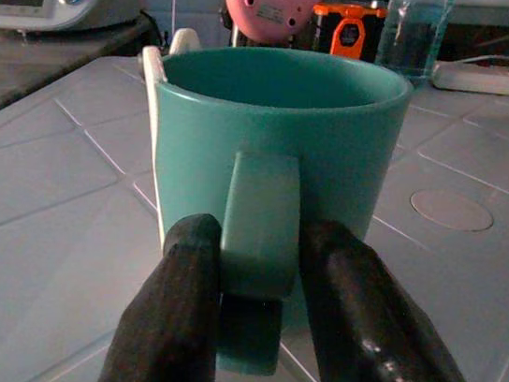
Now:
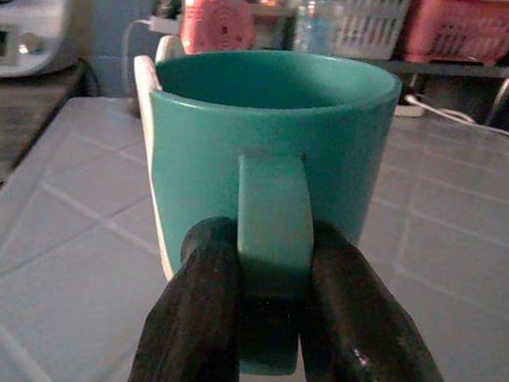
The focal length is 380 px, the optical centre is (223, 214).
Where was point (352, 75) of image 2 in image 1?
moved
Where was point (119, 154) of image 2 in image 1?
[81, 131]
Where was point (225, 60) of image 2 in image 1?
moved
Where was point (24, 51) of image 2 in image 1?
[60, 0]
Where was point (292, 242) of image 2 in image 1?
moved
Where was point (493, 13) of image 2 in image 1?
out of view
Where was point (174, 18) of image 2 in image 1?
out of view
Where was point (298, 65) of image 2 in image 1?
moved
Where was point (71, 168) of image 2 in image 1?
[1, 148]
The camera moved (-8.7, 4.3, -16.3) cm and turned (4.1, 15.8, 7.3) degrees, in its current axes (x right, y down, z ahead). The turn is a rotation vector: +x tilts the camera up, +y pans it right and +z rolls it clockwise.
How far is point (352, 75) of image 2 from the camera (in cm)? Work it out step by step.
Same point in image 1: it moved, so can't triangulate
Estimated depth ≈ 14.9 cm
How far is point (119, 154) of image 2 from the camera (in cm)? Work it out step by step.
Same point in image 1: (81, 131)
Lens distortion: small
With the camera's turn undone = (81, 131) rotated by (-4.1, -15.8, -7.3) degrees = (-63, 177)
Parallax in x = -63 - 119 = -182 px
Pixels from centre = -63 - 223 = -286 px
Depth = (focal length × move right - pixels from centre × move ahead) / parallax = (380 × (-8.7) - (-286) × (-16.3)) / (-182) = (-3306 - 4661.8) / (-182) = -7967.8 / (-182) = 43.8 cm
